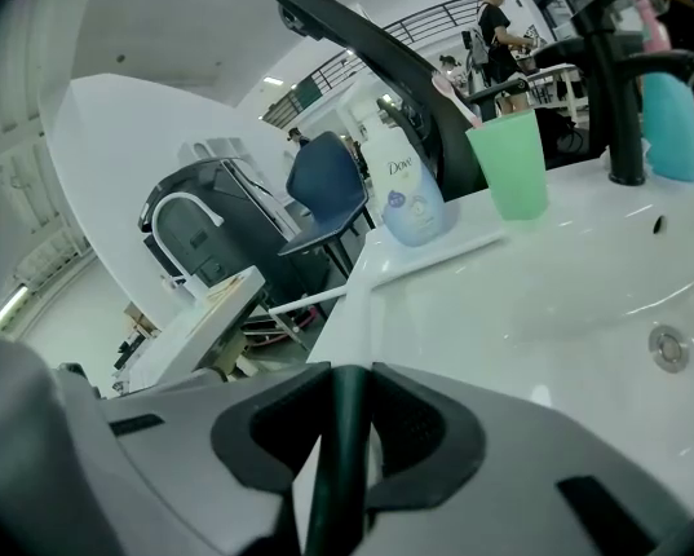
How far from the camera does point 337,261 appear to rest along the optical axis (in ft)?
3.619

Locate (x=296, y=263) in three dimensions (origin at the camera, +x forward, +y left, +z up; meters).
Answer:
(0.936, 0.246, 0.072)

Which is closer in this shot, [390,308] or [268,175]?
[390,308]

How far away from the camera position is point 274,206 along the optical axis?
105.9cm

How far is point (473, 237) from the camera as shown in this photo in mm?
152

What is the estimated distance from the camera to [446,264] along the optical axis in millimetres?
148

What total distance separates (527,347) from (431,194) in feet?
0.482

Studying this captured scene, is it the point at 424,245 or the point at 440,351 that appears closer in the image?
the point at 440,351

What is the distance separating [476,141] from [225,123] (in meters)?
3.036

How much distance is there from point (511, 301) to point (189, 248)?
104.2 centimetres

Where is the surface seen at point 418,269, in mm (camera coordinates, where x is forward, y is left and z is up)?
(163, -62, 7)

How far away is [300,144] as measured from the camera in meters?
2.469

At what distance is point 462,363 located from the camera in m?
0.085

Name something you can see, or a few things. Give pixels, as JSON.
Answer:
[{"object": "thin dark green strip", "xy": [336, 462]}]

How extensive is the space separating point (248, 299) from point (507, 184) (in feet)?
1.706

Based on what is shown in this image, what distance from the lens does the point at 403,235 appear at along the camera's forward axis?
0.625 feet

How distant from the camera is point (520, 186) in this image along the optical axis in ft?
0.392
